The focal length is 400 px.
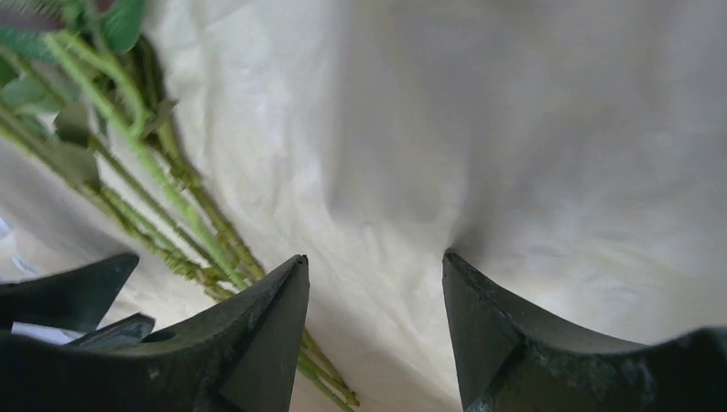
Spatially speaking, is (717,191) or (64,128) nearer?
(717,191)

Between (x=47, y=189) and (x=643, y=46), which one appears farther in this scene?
(x=47, y=189)

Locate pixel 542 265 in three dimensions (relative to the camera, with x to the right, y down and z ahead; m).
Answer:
(0.066, 0.022, 0.144)

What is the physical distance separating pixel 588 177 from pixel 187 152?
178 mm

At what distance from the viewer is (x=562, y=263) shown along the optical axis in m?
0.139

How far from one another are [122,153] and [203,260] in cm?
7.8

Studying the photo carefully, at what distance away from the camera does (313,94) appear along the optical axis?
0.144 m

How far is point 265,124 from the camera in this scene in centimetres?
16.4

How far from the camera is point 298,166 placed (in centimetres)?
17.0

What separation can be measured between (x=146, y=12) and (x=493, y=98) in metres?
0.134

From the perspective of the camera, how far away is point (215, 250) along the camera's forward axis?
9.25 inches

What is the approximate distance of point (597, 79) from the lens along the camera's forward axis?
99mm

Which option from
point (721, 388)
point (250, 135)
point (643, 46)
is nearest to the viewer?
point (721, 388)

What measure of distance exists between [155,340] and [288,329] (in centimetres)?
4.8

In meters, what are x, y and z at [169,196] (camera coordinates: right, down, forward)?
(-0.101, -0.005, 0.210)

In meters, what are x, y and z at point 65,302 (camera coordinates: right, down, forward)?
(-0.228, 0.074, 0.307)

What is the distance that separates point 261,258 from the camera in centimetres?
23.5

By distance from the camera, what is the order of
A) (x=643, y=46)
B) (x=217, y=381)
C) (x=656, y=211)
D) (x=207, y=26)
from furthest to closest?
(x=207, y=26)
(x=656, y=211)
(x=643, y=46)
(x=217, y=381)

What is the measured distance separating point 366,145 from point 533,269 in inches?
3.08

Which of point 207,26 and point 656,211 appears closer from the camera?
point 656,211

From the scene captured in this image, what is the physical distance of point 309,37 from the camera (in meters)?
0.130

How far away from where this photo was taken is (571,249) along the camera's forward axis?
0.134 m

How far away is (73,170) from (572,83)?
204 mm
